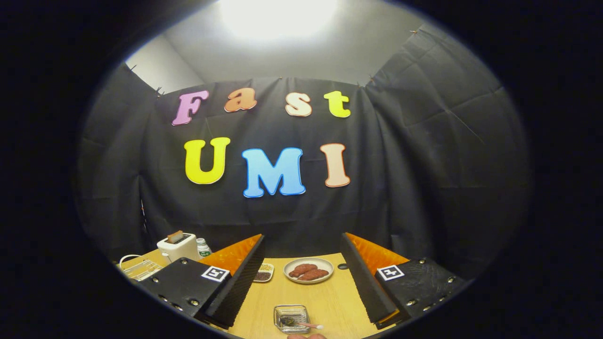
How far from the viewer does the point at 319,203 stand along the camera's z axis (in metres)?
0.87

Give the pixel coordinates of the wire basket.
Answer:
(292, 318)

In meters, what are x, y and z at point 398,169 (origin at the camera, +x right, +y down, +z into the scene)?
(0.554, -0.041, 0.804)

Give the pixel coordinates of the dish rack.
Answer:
(141, 269)

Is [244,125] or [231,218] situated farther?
[244,125]

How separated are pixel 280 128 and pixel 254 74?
0.80 metres

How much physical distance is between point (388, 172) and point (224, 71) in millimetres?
1835

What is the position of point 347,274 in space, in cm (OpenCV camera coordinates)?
(16.6, 44.9, 47.4)

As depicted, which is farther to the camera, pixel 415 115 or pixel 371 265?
pixel 415 115

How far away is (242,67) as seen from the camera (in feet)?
3.48

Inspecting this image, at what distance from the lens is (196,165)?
73.7cm

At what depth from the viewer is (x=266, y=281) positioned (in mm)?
438

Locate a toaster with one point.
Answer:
[178,246]

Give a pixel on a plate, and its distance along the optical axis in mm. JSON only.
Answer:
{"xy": [309, 270], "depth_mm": 507}

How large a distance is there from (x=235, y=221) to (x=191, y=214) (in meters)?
0.29

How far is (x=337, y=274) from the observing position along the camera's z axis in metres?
0.48

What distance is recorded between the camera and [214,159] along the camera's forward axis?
2.525 ft

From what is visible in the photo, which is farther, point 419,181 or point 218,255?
point 419,181

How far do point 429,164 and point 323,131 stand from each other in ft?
2.18

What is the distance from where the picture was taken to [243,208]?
30.44 inches

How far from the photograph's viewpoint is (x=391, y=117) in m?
0.82
